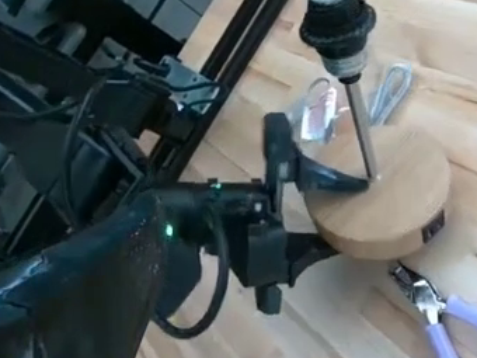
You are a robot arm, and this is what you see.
Prompt: Quick one, camera's view: which side of the wooden disc @ [382, 198] is farther from the gripper, left or right?
Response: Right

Prompt: Within the frame, could more equal-width items be lined up side by side to the left of the wooden disc @ [382, 198] than to its right?
Response: Yes

